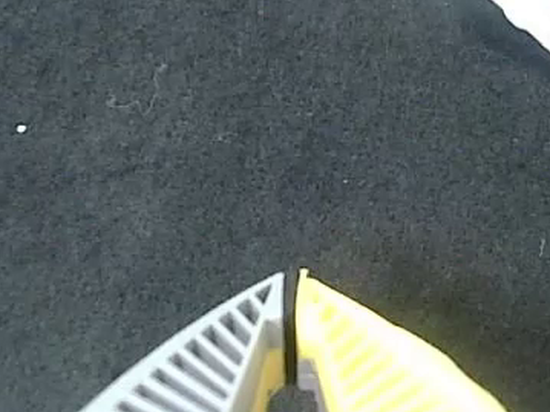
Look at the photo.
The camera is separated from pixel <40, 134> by 17.2 cm.
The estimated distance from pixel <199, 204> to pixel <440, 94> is 6.3 cm.
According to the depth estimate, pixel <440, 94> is 16.3 cm from the camera.
